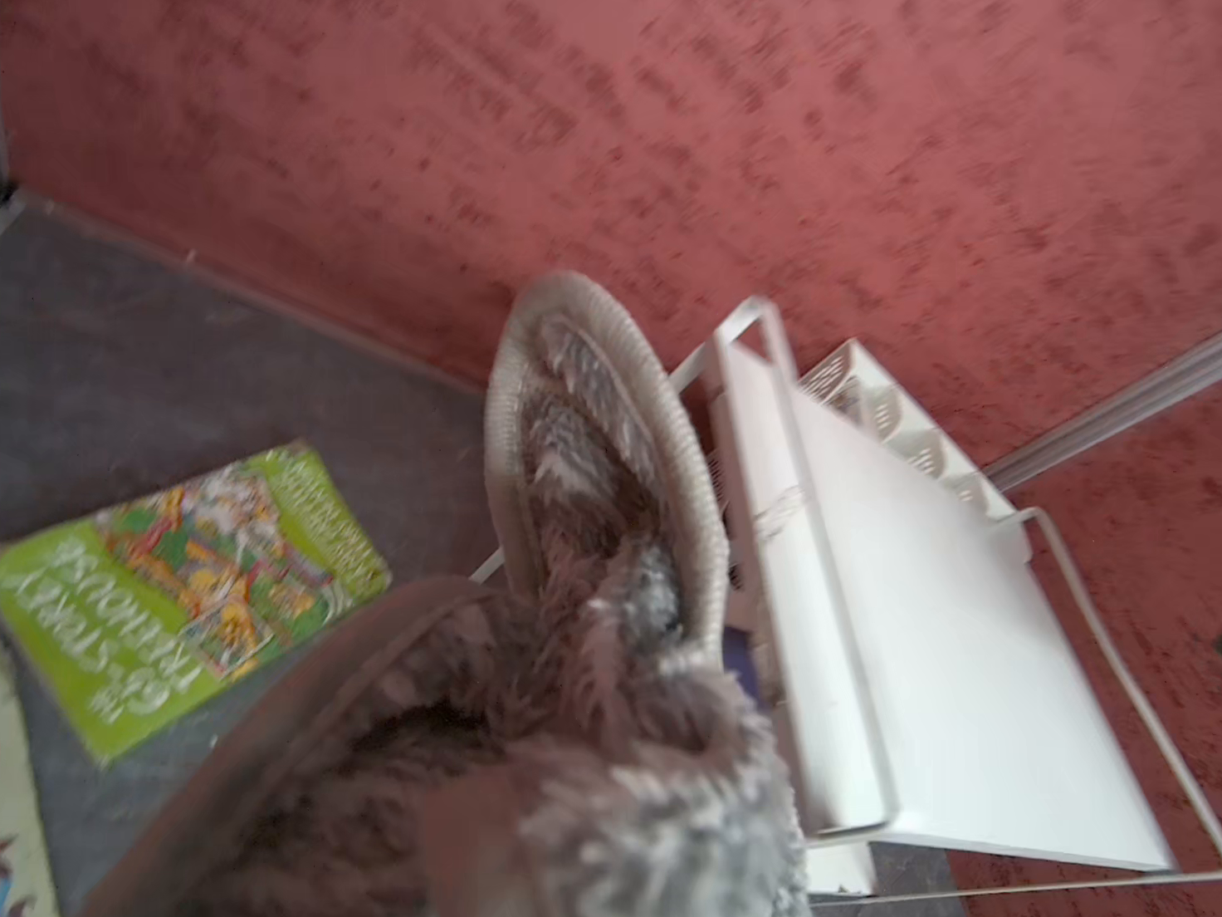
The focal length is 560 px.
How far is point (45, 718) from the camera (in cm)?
31.6
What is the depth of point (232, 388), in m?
0.478
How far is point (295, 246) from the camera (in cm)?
53.6
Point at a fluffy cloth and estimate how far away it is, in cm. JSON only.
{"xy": [658, 862], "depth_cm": 5.4}
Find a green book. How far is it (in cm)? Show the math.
Position in the image: (149, 600)
Opposite edges: (137, 500), (244, 674)
Size in the image = √((244 - 137)² + (674 - 500)²) = 204 px
True size ≈ 12.7 cm
Depth = focal length · true size / size in the image = 560 · 12.7 / 204 = 34.9 cm
